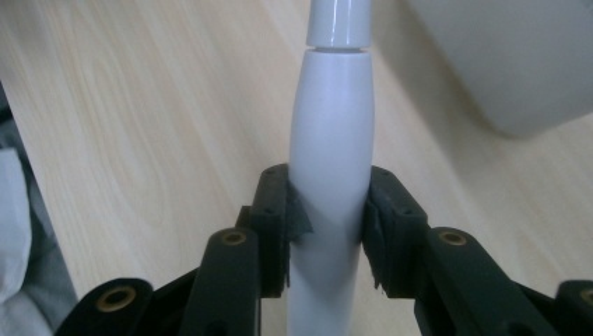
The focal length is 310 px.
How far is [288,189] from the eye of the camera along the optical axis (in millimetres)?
92

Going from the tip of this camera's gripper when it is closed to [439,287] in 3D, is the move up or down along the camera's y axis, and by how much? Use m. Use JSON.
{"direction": "down", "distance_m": 0.017}

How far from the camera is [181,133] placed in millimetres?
203

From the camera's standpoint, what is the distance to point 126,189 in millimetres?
198

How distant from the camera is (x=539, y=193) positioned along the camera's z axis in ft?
0.605

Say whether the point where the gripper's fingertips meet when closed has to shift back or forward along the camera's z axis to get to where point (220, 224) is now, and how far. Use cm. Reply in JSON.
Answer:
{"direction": "forward", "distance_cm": 7.9}

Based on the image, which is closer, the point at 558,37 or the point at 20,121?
the point at 558,37

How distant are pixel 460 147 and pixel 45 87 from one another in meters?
0.286

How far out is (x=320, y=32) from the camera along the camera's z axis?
7.8cm

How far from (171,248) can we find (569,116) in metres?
0.230

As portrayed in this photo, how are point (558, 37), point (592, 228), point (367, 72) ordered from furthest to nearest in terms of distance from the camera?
1. point (592, 228)
2. point (558, 37)
3. point (367, 72)

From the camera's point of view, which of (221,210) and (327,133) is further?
(221,210)

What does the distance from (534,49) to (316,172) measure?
0.125 meters

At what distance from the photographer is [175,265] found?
0.188 m

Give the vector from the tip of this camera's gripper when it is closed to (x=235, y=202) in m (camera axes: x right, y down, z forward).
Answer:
(-0.047, 0.015, 0.081)

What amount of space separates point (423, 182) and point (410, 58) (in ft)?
0.277

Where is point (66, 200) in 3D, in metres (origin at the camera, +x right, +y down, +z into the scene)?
(-0.151, 0.022, 0.199)

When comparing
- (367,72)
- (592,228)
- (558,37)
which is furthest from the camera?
(592,228)

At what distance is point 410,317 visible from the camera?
6.92 inches

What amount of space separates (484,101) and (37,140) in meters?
0.294

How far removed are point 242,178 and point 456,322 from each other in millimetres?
157

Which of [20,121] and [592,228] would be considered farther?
[20,121]

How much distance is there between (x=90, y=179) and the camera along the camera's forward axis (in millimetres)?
201

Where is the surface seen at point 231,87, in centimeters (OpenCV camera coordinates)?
(-4.4, -5.5, 20.7)

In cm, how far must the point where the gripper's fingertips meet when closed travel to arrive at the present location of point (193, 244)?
11.4

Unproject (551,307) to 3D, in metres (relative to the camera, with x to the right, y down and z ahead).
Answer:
(0.050, 0.027, 0.059)

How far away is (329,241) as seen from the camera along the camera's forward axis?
90 millimetres
